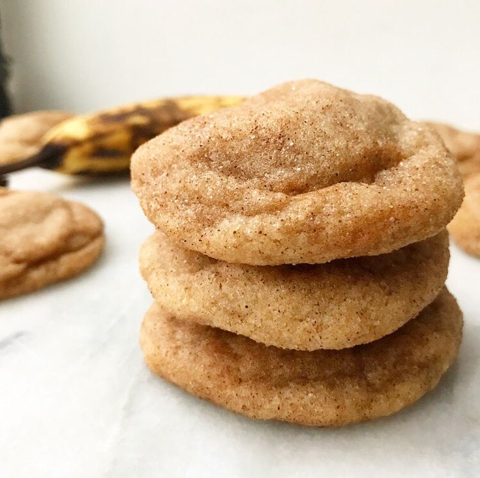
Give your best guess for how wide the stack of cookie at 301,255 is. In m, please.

0.078 m

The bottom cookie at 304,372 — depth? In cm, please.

19.6 cm

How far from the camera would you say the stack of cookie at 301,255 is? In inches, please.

6.8 in

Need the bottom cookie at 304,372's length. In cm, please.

7.3 cm

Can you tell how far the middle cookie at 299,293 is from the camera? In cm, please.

18.4 cm

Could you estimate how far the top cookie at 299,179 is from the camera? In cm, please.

18.0 cm

